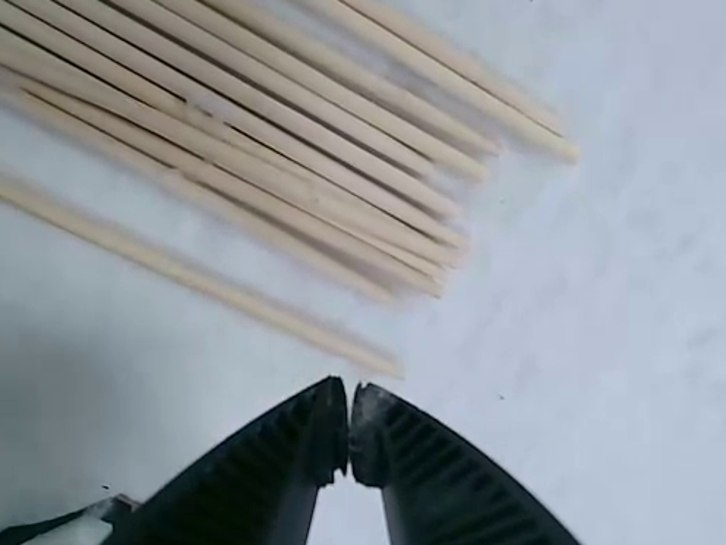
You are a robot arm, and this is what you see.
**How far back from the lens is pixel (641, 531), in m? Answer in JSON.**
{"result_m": 0.249}

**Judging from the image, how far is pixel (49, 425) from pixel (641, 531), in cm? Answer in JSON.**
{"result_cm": 21.5}

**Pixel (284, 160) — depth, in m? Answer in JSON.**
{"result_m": 0.202}

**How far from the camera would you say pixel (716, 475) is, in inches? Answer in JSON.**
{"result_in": 9.7}

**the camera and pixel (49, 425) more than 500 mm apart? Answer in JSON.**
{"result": false}

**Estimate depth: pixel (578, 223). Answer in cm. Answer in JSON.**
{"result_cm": 21.7}

